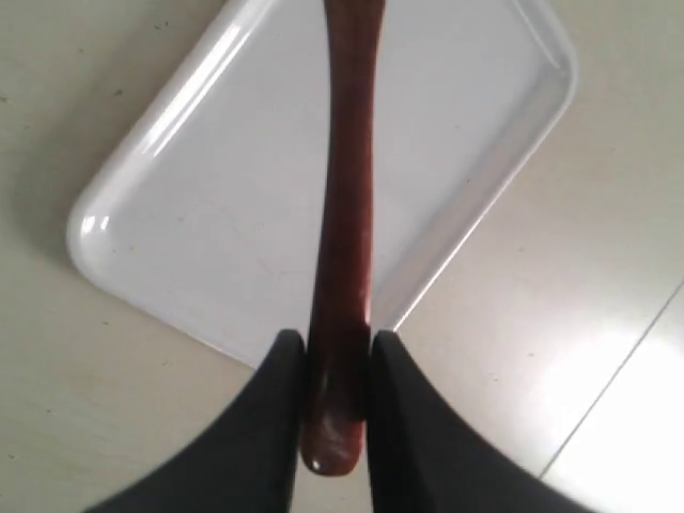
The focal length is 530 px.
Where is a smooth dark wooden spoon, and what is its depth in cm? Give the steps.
Location: (340, 312)
Edge pixels: (321, 236), (371, 238)
Size in pixels = sqrt((371 - 321)**2 + (238 - 236)**2) = 50 px
Real size ~ 1.1 cm
Depth = focal length * real size / size in pixels = 530 * 1.1 / 50 = 11.7 cm
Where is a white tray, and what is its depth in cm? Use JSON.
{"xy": [196, 223], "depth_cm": 26.3}
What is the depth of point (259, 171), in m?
0.269
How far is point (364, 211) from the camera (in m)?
0.111
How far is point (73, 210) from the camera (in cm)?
23.3
